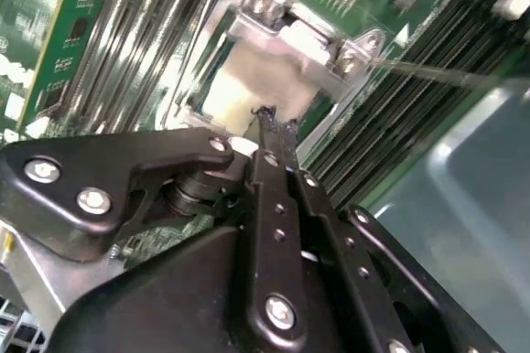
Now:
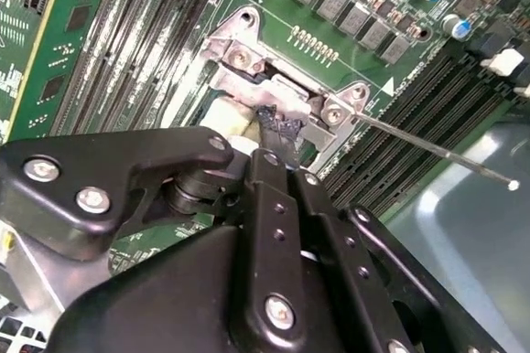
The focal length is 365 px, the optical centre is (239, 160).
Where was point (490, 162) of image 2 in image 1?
[501, 112]
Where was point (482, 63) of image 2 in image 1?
[497, 3]
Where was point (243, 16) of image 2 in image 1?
out of view
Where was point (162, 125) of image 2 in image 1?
[186, 71]
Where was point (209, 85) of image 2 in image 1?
[228, 32]
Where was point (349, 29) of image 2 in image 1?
out of view
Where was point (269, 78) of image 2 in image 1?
[288, 24]
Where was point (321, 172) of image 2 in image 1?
[336, 123]
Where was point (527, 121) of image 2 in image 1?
out of view
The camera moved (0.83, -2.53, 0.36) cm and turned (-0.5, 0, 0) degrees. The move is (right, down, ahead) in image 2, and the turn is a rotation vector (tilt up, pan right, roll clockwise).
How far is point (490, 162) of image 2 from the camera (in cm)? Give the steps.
Match in image 1: (501, 112)
Lens distortion: small
Without the rotation = (501, 112) rotated by (0.5, 0, 0) degrees = (501, 109)
Parallax in y = 109 − 162 = -53 px
Pixels from centre = 109 − 160 = -51 px
Depth = (focal length × move down − pixels from centre × move ahead) / parallax = (365 × (-2.53) − (-51) × 0.36) / (-53) = (-923.45 − (-18.36)) / (-53) = -905.09 / (-53) = 17.1 cm
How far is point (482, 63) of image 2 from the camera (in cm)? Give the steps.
Match in image 1: (497, 3)
Lens distortion: small
Without the rotation = (497, 3) rotated by (0.5, 0, 0) degrees = (498, -1)
Parallax in y = -1 − 63 = -64 px
Pixels from centre = -1 − 160 = -161 px
Depth = (focal length × move down − pixels from centre × move ahead) / parallax = (365 × (-2.53) − (-161) × 0.36) / (-64) = (-923.45 − (-57.96)) / (-64) = -865.49 / (-64) = 13.5 cm
